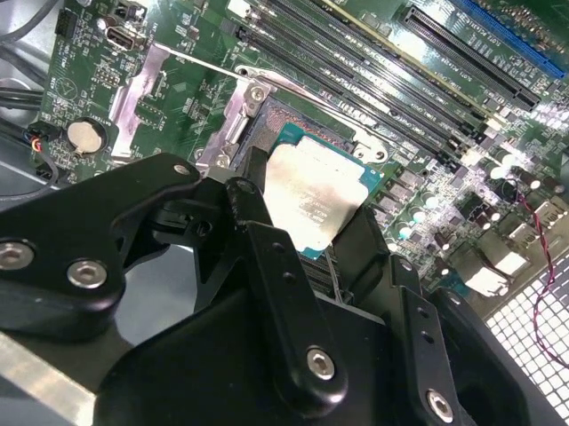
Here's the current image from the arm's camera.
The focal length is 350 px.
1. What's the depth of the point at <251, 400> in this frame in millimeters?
approximately 59mm
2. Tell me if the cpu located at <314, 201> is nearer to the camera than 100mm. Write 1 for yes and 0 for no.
0
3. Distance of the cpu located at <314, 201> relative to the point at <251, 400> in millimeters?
approximately 95mm
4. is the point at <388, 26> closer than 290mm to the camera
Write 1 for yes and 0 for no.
1
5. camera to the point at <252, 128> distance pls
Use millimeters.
approximately 206mm
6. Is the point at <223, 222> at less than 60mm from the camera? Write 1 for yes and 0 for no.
0
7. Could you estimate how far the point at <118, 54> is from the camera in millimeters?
approximately 192mm
